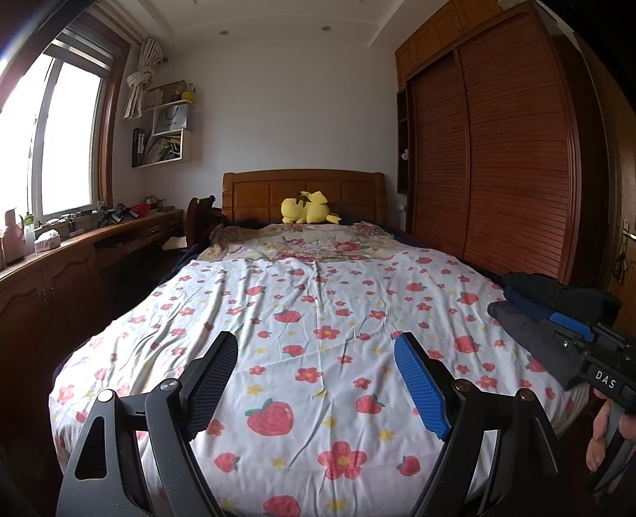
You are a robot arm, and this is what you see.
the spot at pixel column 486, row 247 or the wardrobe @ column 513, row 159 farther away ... spot at pixel column 486, row 247
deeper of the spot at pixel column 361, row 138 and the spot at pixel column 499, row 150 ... spot at pixel column 361, row 138
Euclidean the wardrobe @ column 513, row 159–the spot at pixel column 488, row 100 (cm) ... 36.6
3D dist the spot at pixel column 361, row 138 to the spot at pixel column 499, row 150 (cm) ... 142.5
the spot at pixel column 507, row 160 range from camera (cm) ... 81.0
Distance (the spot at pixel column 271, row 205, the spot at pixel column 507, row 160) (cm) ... 182.9
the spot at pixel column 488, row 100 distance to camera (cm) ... 80.8
